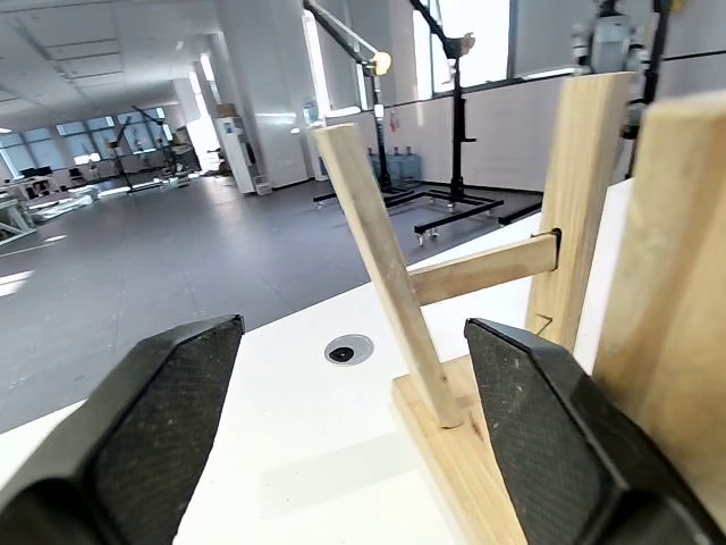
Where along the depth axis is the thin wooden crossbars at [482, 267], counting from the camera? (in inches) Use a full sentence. From where the picture was taken, the thin wooden crossbars at [482, 267] are about 7.9 inches away.
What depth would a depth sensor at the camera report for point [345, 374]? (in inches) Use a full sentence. Point [345, 374] is at a depth of 13.7 inches.
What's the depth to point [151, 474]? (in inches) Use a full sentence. Along the camera's viewing axis, point [151, 474] is 2.5 inches out.
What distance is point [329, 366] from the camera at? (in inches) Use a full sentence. Along the camera's viewing axis, point [329, 366] is 14.3 inches out.
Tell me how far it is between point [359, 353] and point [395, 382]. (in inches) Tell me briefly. Straight-line distance, point [359, 353] to point [395, 382]: 3.0 inches.
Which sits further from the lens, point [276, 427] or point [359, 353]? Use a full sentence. Of the pair point [359, 353] and point [276, 427], the one farther out is point [359, 353].
